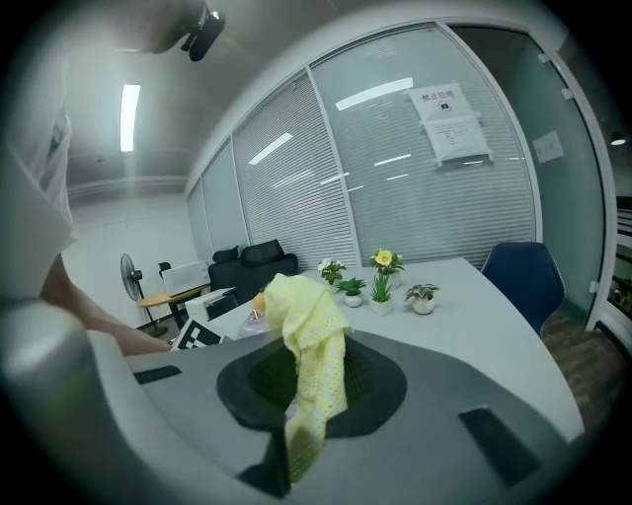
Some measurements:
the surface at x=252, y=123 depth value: 120.1 cm
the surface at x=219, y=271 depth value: 138.5 cm
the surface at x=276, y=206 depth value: 121.8 cm
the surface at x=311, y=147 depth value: 92.7 cm
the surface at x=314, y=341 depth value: 8.2 cm
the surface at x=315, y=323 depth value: 8.9 cm
